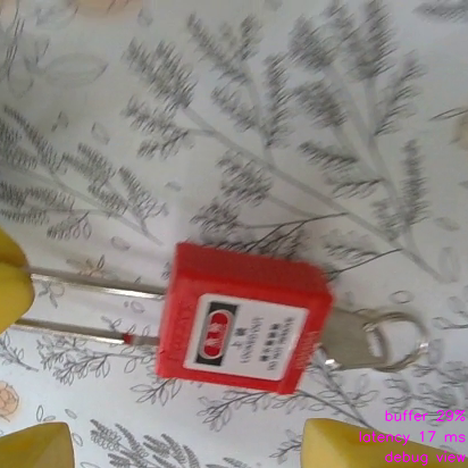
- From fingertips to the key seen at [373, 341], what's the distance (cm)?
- 8.5 cm
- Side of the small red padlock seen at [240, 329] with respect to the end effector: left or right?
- right
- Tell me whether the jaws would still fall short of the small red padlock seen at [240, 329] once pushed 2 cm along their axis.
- yes
